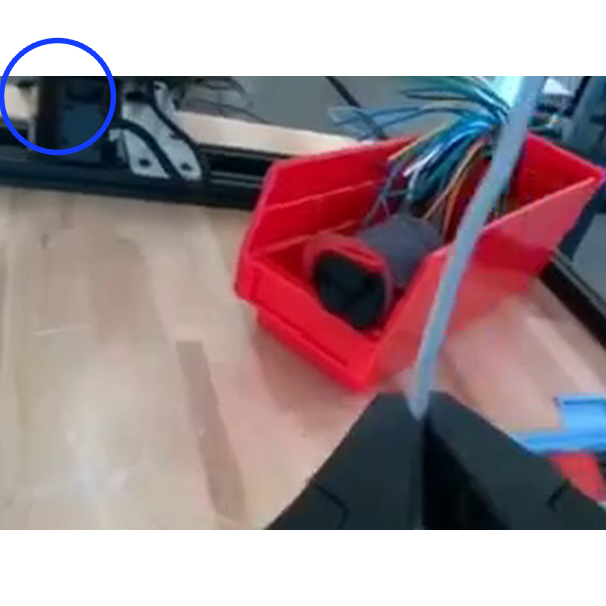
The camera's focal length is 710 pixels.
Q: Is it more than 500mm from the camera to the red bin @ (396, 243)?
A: no
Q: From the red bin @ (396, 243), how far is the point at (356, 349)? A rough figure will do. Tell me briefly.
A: About 69mm.
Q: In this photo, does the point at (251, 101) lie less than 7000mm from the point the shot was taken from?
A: yes
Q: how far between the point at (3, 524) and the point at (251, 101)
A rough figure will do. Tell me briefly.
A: Roughly 2823mm in a straight line.
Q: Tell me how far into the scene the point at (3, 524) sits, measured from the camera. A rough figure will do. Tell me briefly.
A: About 276mm from the camera.
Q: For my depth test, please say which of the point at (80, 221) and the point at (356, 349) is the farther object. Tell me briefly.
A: The point at (80, 221), by depth.
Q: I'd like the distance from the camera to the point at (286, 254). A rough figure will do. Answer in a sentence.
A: That's 398mm.
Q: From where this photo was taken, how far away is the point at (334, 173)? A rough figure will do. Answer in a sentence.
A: It's about 413mm away.
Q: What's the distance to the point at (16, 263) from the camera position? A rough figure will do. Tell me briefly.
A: 412mm or so.
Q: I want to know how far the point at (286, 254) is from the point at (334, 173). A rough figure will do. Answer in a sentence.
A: They're about 57mm apart.
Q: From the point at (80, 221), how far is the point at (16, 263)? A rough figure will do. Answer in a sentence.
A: My estimate is 65mm.
